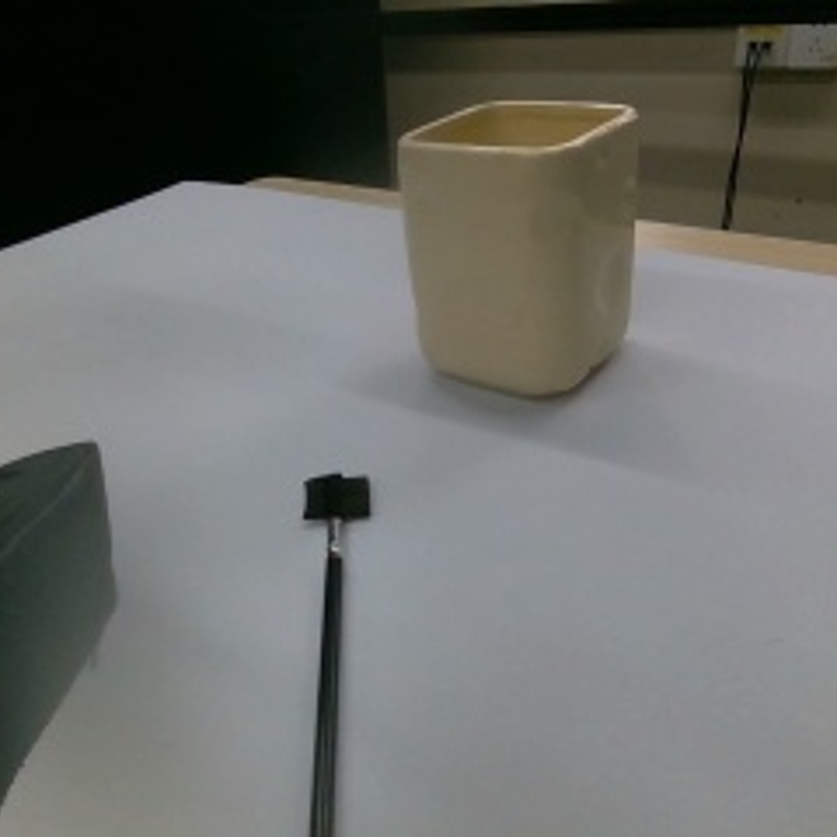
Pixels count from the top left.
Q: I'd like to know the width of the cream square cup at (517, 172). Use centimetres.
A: roughly 9.7 centimetres
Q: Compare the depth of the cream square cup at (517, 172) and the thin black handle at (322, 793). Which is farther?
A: the cream square cup
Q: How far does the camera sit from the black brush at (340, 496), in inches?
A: roughly 11.4 inches
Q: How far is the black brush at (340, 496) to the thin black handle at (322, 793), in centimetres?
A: roughly 11.9 centimetres
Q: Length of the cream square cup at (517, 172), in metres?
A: roughly 0.136 metres
